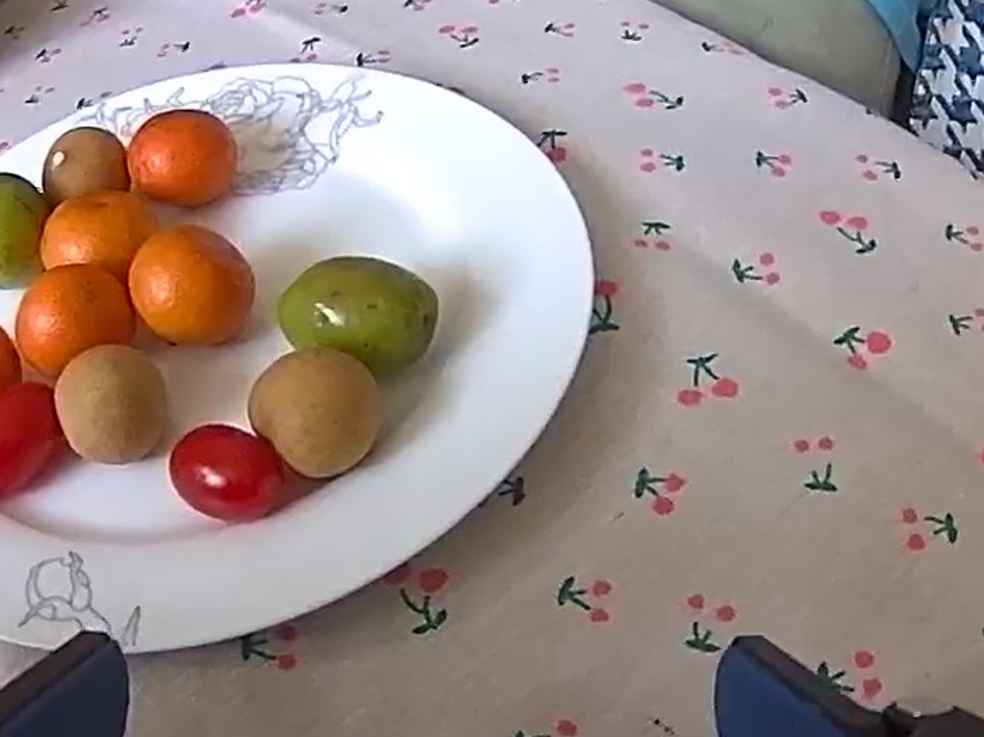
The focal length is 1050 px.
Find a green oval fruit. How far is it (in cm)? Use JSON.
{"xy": [368, 311], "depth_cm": 22.8}
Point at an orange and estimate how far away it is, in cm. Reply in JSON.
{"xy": [189, 273], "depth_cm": 23.9}
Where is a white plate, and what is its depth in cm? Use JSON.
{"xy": [352, 165], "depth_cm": 29.7}
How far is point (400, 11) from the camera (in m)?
0.37
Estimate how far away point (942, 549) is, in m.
0.20
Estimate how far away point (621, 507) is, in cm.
22.0
